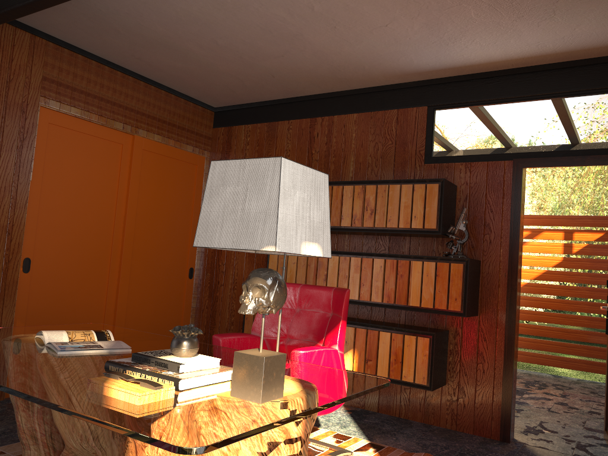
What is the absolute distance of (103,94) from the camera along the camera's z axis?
419cm

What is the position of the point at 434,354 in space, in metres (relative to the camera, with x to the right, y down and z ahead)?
(0.88, 0.85, 3.55)

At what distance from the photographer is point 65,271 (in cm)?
401

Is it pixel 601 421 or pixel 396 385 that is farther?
pixel 601 421

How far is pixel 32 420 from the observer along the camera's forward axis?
2189 millimetres

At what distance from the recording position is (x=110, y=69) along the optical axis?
167 inches

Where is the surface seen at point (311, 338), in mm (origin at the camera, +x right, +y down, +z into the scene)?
(44, 659, 3151)

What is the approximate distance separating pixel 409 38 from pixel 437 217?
120cm

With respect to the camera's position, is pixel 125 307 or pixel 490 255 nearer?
pixel 490 255

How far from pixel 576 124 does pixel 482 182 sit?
0.70 metres

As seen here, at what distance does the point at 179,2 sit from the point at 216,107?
2.09 meters

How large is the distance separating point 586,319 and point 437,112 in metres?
3.69

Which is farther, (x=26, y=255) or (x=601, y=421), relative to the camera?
(x=601, y=421)

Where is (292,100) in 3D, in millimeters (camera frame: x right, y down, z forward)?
(-104, -1148, 4745)

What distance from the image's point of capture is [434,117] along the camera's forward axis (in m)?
4.06

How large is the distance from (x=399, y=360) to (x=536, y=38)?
2.26 m

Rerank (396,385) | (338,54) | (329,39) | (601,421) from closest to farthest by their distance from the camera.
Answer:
1. (329,39)
2. (338,54)
3. (396,385)
4. (601,421)

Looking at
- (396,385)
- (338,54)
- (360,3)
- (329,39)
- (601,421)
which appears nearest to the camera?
(360,3)

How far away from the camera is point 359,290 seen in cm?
389

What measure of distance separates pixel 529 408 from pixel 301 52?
3.51 m

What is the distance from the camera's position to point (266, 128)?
490cm

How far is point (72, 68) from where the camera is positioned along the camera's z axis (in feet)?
13.0

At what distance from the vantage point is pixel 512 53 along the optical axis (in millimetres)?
3498
